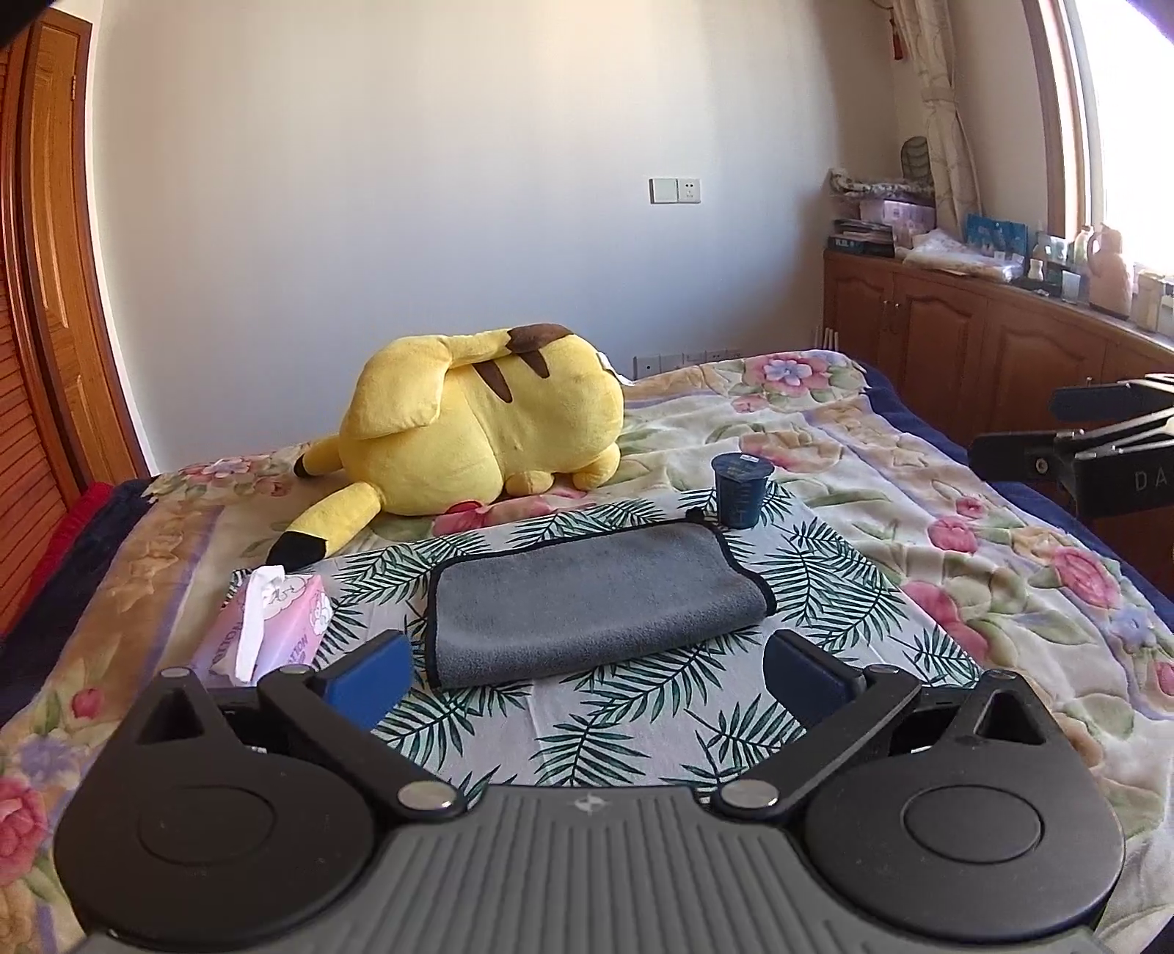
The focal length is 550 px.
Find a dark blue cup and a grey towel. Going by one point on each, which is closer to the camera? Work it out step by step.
Dark blue cup: at (743, 475), depth: about 55.9 cm
Grey towel: at (577, 604), depth: about 47.0 cm
Comparison: 47.0 < 55.9
Closer to the camera: grey towel
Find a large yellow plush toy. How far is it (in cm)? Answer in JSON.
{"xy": [446, 422], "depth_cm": 64.6}
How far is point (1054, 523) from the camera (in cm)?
55.6
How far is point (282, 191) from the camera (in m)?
1.213
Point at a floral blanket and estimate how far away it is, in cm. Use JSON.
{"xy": [960, 581], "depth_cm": 49.4}
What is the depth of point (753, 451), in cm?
78.9
